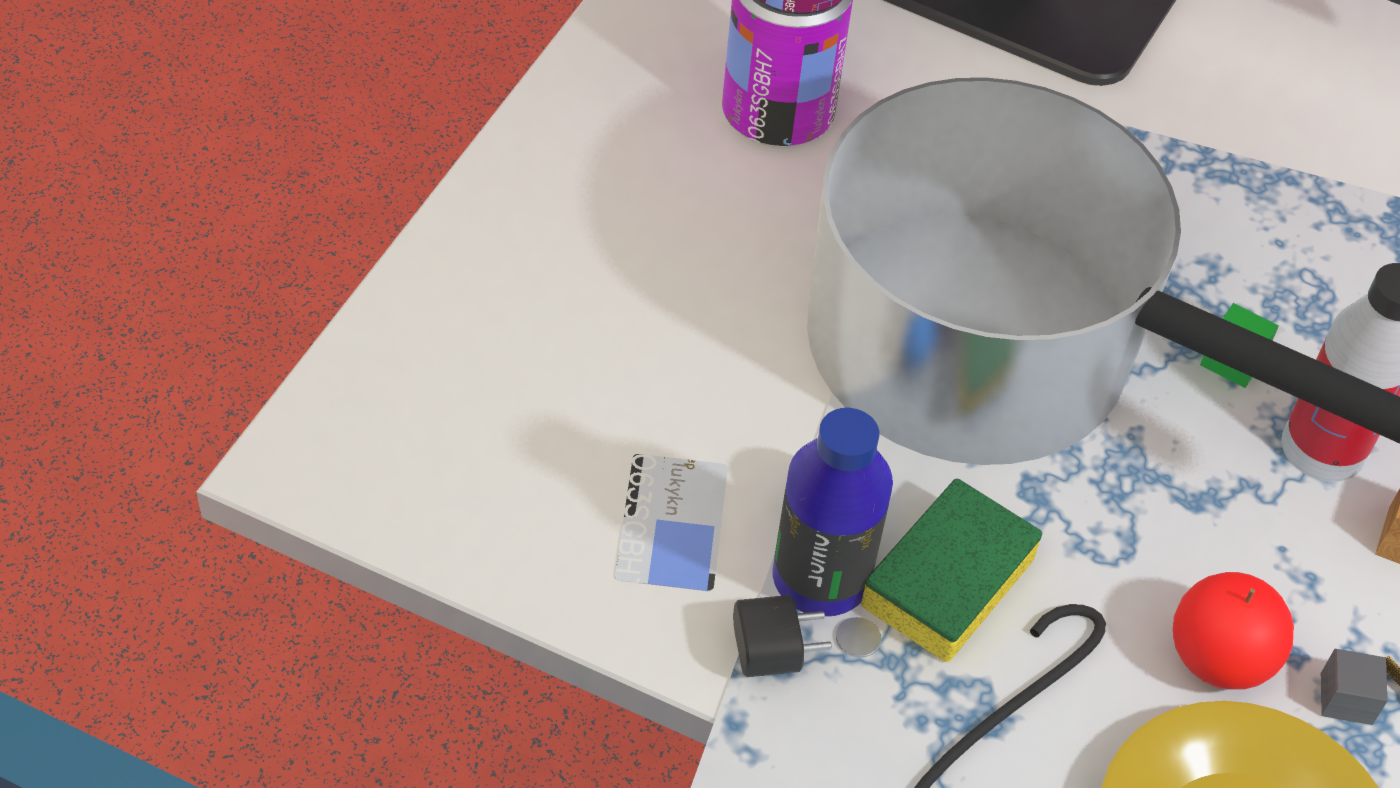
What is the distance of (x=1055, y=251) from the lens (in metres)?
1.301

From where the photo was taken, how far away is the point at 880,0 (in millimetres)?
1444

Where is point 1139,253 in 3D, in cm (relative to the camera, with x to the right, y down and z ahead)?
(25.7, -8.2, 123.2)

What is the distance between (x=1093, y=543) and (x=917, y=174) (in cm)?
25.8

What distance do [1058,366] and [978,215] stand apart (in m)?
0.206

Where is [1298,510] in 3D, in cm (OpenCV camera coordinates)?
(33.9, 6.6, 119.4)

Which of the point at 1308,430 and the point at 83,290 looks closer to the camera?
the point at 1308,430

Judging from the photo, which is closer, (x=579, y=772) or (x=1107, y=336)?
(x=1107, y=336)

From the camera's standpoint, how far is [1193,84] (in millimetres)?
1411

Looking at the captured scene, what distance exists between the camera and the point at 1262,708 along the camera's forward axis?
1088 mm

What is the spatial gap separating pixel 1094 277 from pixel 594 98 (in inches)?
13.46

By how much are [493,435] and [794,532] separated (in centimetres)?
20.3

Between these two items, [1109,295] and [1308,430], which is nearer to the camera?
[1308,430]

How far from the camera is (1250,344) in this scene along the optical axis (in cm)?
110.2

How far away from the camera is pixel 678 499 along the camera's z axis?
117.2cm

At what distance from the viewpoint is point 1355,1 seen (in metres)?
1.474

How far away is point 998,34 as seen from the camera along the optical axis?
55.70 inches
